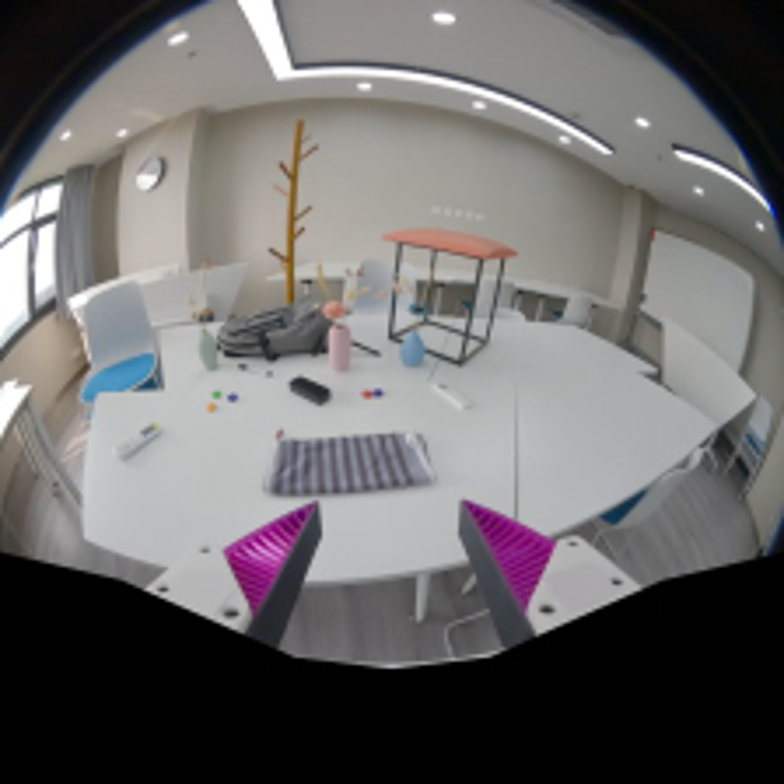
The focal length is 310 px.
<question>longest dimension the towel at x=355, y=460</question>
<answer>Around 353 millimetres</answer>
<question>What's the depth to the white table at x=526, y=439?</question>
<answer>Around 796 millimetres</answer>
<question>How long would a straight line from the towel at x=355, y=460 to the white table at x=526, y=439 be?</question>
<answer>Around 477 millimetres</answer>
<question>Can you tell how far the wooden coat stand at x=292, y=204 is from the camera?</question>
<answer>Around 1296 millimetres</answer>
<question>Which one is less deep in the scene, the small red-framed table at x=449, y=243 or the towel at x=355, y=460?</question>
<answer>The towel</answer>
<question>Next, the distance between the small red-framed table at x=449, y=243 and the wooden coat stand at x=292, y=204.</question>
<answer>Around 931 millimetres</answer>
